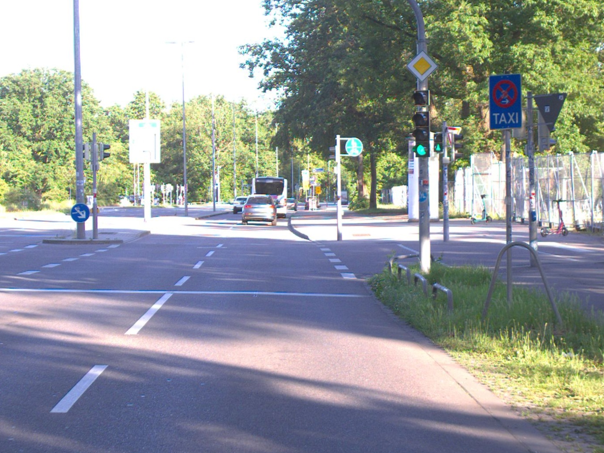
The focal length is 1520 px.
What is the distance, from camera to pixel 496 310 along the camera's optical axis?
673 inches

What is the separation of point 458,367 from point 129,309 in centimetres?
672

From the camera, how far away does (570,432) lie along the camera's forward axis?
395 inches

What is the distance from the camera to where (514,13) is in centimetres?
7425

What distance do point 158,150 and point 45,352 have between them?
200 feet

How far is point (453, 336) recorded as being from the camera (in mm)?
16324

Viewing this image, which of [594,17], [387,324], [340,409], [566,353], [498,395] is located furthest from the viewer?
[594,17]

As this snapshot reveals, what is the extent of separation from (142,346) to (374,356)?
93.0 inches

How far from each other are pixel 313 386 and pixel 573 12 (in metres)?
62.1

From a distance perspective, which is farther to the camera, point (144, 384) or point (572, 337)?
point (572, 337)

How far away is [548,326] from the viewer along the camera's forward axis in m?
16.5

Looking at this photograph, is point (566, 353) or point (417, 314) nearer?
point (566, 353)

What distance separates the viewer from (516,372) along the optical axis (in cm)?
1330

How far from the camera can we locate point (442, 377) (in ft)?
42.8

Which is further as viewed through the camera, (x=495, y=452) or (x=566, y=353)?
(x=566, y=353)

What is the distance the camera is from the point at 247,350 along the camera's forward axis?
48.8ft

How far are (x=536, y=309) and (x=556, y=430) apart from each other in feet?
21.9

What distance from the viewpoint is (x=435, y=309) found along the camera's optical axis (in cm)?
1821

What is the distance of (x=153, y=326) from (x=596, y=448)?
28.7 ft

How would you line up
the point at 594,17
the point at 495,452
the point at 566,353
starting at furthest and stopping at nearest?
the point at 594,17, the point at 566,353, the point at 495,452

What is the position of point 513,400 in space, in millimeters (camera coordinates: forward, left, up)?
(11619, -1610, -1319)

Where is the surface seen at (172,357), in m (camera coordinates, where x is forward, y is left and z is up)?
(14.27, 1.22, -1.23)

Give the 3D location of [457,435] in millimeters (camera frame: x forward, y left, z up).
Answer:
(9923, -1010, -1350)
